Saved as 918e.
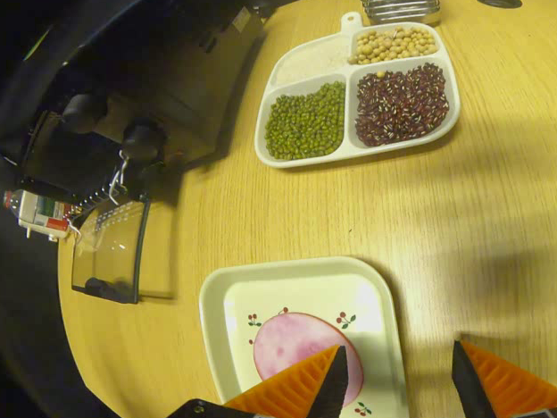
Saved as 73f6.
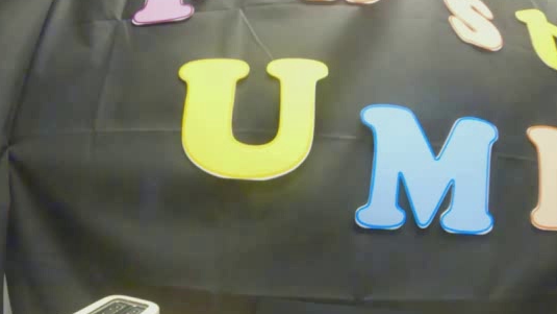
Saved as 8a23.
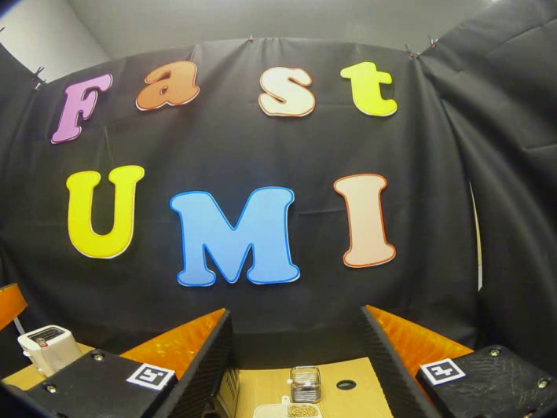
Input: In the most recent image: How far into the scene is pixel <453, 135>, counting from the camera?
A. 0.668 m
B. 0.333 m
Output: A.
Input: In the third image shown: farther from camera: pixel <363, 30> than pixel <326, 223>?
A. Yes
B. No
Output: A.
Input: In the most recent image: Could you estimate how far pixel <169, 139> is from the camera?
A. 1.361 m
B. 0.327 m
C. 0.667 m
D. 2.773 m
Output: C.
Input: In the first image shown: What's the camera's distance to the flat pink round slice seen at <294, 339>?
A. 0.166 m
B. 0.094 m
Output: A.
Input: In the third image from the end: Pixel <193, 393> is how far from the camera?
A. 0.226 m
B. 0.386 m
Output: A.
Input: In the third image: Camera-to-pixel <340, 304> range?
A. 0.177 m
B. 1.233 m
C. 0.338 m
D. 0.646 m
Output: D.
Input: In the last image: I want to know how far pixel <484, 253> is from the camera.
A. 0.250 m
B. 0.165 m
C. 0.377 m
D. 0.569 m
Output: D.
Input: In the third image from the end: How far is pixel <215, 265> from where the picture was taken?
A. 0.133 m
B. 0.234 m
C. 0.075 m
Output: B.
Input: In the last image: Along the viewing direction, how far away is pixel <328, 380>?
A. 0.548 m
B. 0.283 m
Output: A.
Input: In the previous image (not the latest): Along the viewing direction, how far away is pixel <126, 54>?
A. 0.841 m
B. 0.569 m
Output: A.
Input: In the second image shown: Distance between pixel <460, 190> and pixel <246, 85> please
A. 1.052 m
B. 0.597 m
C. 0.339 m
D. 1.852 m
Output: B.
